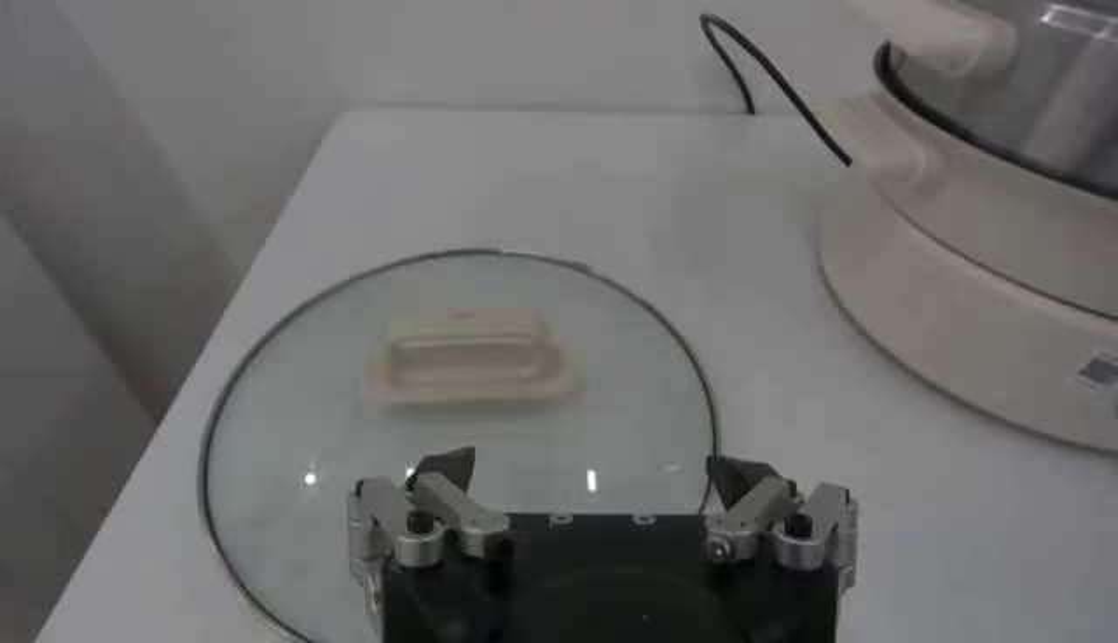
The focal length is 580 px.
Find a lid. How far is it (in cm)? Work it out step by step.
Position in the image: (591, 425)
Edge pixels: (203, 518), (678, 334)
Span in the image = √((678 − 203)² + (518 − 334)²) = 509 px
True span ≈ 29.0 cm
Depth = focal length × true span ÷ span in the image = 580 × 29.0 ÷ 509 = 33.0 cm
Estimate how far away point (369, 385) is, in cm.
30.5
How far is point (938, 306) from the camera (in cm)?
34.3
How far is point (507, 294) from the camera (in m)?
0.41
